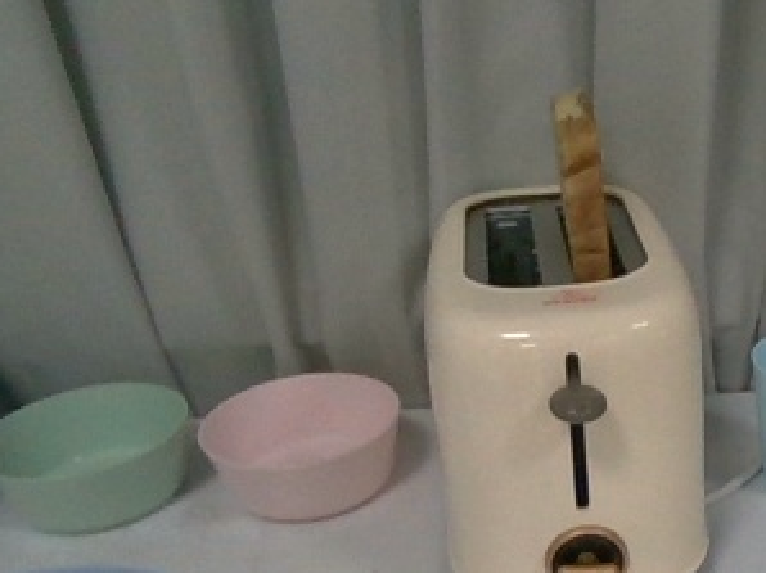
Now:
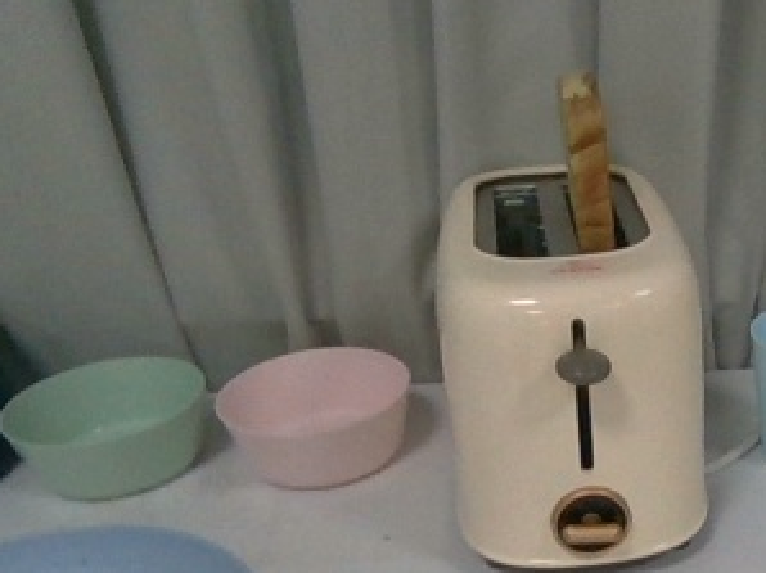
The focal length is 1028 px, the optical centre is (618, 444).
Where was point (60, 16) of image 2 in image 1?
[35, 33]
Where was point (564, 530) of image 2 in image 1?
[559, 570]
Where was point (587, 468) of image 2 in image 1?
[582, 507]
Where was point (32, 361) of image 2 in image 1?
[9, 387]
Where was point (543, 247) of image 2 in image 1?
[537, 273]
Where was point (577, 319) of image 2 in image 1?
[571, 353]
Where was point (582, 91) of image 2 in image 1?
[576, 112]
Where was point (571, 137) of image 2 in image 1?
[566, 160]
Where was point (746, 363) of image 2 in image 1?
[747, 386]
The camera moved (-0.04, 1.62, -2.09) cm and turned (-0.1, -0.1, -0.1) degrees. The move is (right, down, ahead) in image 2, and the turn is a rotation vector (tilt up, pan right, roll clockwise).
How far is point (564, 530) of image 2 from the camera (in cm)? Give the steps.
Same point in image 1: (559, 570)
Lens distortion: small
Corrected for the turn = (559, 570) rotated by (0.1, 0.1, 0.1) degrees = (561, 568)
Parallax in y = 568 − 530 = 38 px
Pixels from centre = 568 − 444 = 124 px
Depth = (focal length × move down − pixels from centre × move ahead) ÷ parallax = (1028 × 1.62 − 124 × (-2.09)) ÷ 38 = (1665.36 − (-259.16)) ÷ 38 = 1924.52 ÷ 38 = 50.6 cm
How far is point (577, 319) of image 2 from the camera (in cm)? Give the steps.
Same point in image 1: (571, 353)
Lens distortion: small
Corrected for the turn = (571, 353) rotated by (0.1, 0.1, 0.1) degrees = (573, 351)
Parallax in y = 351 − 319 = 32 px
Pixels from centre = 351 − 444 = -93 px
Depth = (focal length × move down − pixels from centre × move ahead) ÷ parallax = (1028 × 1.62 − (-93) × (-2.09)) ÷ 32 = (1665.36 − 194.37) ÷ 32 = 1470.99 ÷ 32 = 46.0 cm
